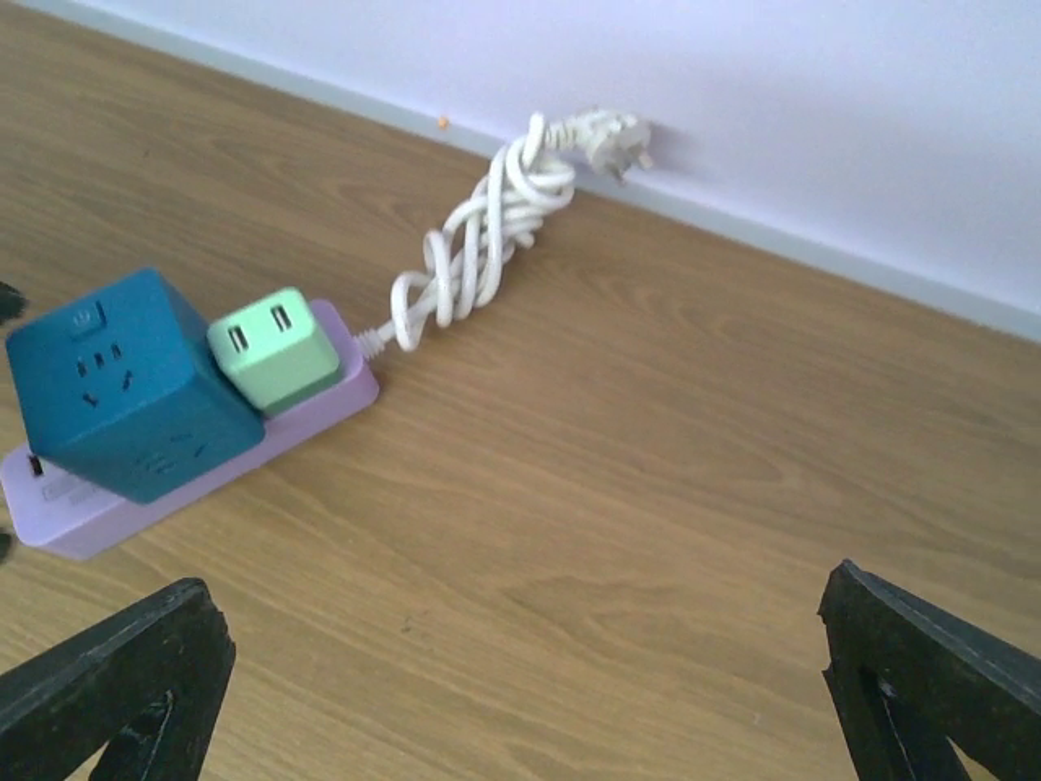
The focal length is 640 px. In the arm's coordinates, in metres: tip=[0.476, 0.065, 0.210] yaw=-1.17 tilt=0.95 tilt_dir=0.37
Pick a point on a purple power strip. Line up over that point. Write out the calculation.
Purple power strip: pixel (67, 516)
Where the gripper would land: (507, 688)
Error right in the image: about -0.183 m
Error up in the image: about 0.062 m
Image right, in the arm's axes = (cos(yaw), sin(yaw)) = (cos(-1.17), sin(-1.17)) = (0.390, -0.921)
Image up, in the arm's axes = (-sin(yaw), cos(yaw)) = (0.921, 0.390)
Move = error right * image right + error up * image up = -0.183 * (0.390, -0.921) + 0.062 * (0.921, 0.390) = (-0.014, 0.193) m
New position = tip + move = (0.476, 0.065) + (-0.014, 0.193) = (0.462, 0.258) m
Distance to move = sqrt((-0.014)^2 + 0.193^2) = 0.194 m
Lined up already (within 0.02 m)? 0.194 >= 0.02, so no
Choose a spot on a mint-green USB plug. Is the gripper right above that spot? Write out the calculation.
Mint-green USB plug: pixel (269, 345)
Where the gripper would land: (507, 688)
Error right in the image: about -0.093 m
Error up in the image: about 0.116 m
Image right, in the arm's axes = (cos(yaw), sin(yaw)) = (cos(-1.17), sin(-1.17)) = (0.390, -0.921)
Image up, in the arm's axes = (-sin(yaw), cos(yaw)) = (0.921, 0.390)
Move = error right * image right + error up * image up = -0.093 * (0.390, -0.921) + 0.116 * (0.921, 0.390) = (0.071, 0.131) m
New position = tip + move = (0.476, 0.065) + (0.071, 0.131) = (0.547, 0.196) m
Distance to move = sqrt(0.071^2 + 0.131^2) = 0.149 m
Lined up (within 0.02 m)? 0.149 >= 0.02, so no
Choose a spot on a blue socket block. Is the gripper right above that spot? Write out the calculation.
Blue socket block: pixel (127, 402)
Where the gripper would land: (507, 688)
Error right in the image: about -0.132 m
Error up in the image: about 0.083 m
Image right, in the arm's axes = (cos(yaw), sin(yaw)) = (cos(-1.17), sin(-1.17)) = (0.390, -0.921)
Image up, in the arm's axes = (-sin(yaw), cos(yaw)) = (0.921, 0.390)
Move = error right * image right + error up * image up = -0.132 * (0.390, -0.921) + 0.083 * (0.921, 0.390) = (0.025, 0.154) m
New position = tip + move = (0.476, 0.065) + (0.025, 0.154) = (0.501, 0.219) m
Distance to move = sqrt(0.025^2 + 0.154^2) = 0.156 m
Lined up (within 0.02 m)? 0.156 >= 0.02, so no
